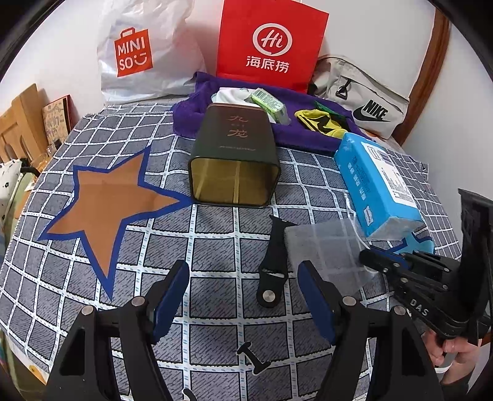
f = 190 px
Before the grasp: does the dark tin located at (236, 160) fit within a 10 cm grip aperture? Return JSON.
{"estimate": true}

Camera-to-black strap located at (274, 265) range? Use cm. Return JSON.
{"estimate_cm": 16.5}

